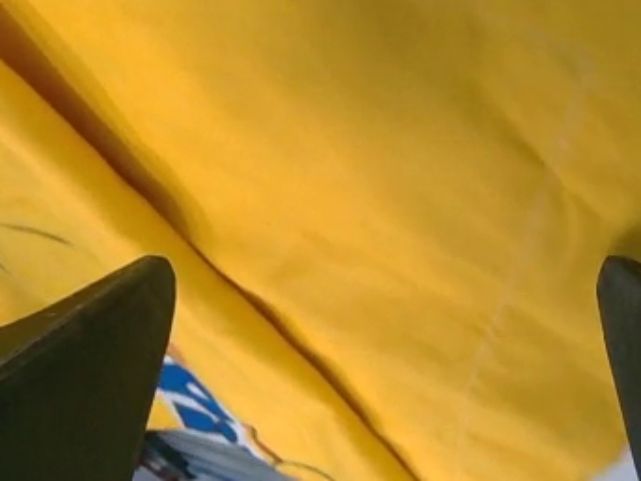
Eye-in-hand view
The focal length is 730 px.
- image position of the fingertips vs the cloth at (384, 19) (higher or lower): lower
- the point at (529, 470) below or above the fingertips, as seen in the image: below
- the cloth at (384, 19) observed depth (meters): 0.14
